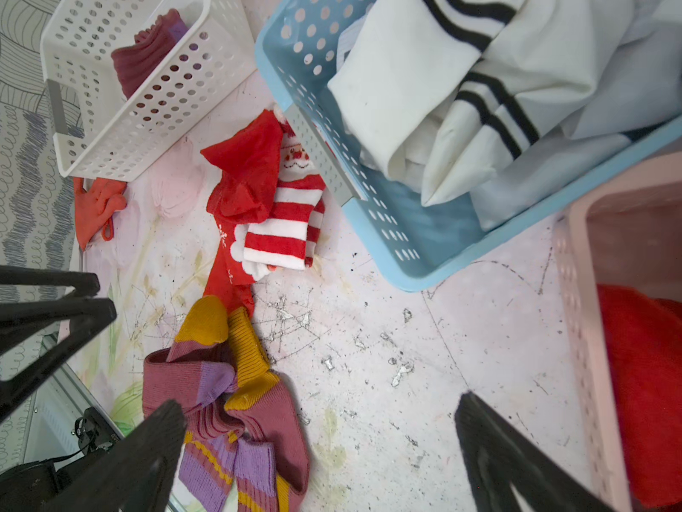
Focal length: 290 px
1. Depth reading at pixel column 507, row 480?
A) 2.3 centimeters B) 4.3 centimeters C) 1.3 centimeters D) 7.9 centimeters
D
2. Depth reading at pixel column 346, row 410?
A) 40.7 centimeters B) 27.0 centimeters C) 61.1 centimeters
B
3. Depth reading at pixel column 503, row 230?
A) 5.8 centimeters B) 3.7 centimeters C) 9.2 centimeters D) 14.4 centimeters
D
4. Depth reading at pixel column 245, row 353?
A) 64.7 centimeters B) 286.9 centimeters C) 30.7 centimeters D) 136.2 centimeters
C
